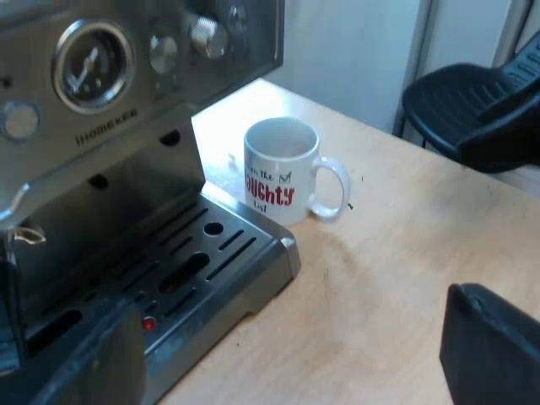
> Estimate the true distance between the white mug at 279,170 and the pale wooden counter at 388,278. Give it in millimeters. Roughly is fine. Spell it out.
One hundred fifty-seven millimetres
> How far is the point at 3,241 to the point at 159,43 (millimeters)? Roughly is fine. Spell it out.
One hundred thirty-six millimetres
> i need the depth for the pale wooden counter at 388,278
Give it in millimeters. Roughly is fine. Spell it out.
Five hundred twenty-five millimetres
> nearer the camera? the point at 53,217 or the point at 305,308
The point at 53,217
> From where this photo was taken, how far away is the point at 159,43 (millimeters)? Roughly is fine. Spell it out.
Two hundred seventy-five millimetres
